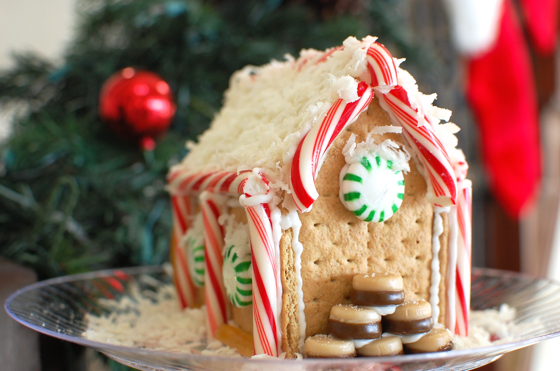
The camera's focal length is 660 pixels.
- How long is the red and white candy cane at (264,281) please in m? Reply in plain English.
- The longest visible dimension of the red and white candy cane at (264,281) is 0.052 meters.
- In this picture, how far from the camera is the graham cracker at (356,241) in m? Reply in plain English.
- From the viewpoint of this photo, the graham cracker at (356,241) is 0.239 meters away.
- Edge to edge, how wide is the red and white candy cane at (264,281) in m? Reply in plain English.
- For the red and white candy cane at (264,281), the width is 0.009 meters.
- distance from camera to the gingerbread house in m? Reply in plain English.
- The gingerbread house sits 0.233 meters from the camera.
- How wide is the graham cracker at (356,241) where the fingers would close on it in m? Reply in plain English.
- From the image, the width of the graham cracker at (356,241) is estimated at 0.057 meters.
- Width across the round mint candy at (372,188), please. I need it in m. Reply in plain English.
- Width-wise, the round mint candy at (372,188) comes in at 0.024 meters.
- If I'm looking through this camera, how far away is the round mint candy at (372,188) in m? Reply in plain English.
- The range from the camera to the round mint candy at (372,188) is 0.229 meters.
